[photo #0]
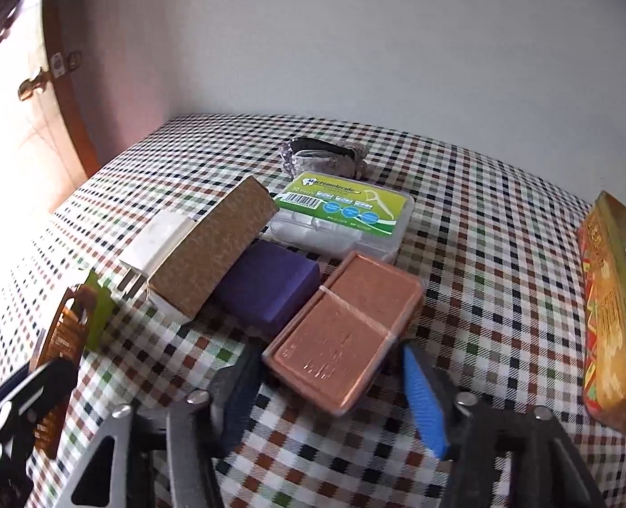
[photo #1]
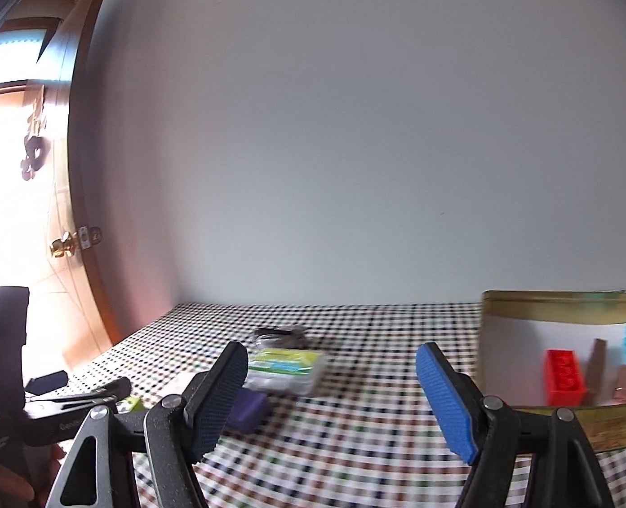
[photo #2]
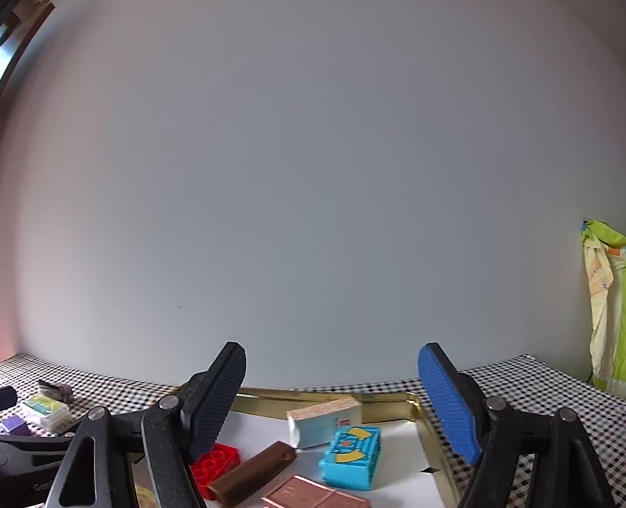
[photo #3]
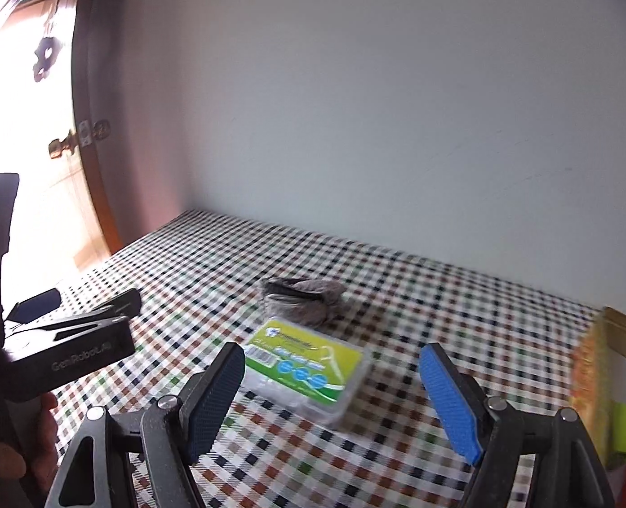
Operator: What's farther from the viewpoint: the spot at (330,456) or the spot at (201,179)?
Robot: The spot at (201,179)
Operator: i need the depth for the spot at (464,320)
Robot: 21.8cm
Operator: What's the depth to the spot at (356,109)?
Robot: 24.0cm
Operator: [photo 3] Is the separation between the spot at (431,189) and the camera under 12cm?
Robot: No
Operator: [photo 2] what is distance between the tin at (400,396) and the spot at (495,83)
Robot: 60.7cm
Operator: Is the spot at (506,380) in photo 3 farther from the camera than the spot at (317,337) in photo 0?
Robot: Yes
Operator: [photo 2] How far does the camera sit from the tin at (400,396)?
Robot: 27.9cm
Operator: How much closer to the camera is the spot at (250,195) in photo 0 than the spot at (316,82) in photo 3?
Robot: 9.4cm
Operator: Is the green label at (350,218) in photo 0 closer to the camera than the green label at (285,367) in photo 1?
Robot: Yes
